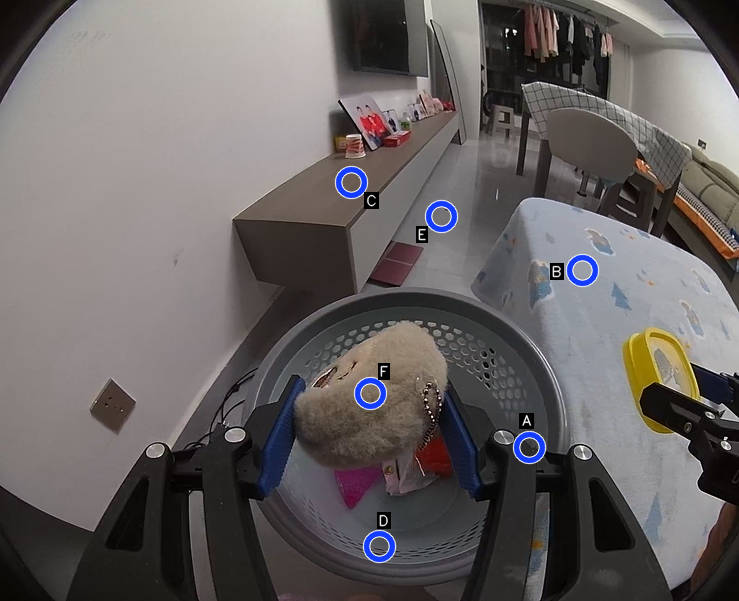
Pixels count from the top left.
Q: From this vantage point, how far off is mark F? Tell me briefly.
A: Somewhere near 9.0 cm.
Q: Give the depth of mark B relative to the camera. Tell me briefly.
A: Somewhere near 32.6 cm.
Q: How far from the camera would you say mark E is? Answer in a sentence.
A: It's 134.6 cm away.
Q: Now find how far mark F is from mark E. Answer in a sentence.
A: My estimate is 139.7 cm.
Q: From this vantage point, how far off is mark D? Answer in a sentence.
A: The camera is 18.6 cm from mark D.
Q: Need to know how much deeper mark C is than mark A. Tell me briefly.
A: Roughly 65.5 cm farther from the camera.
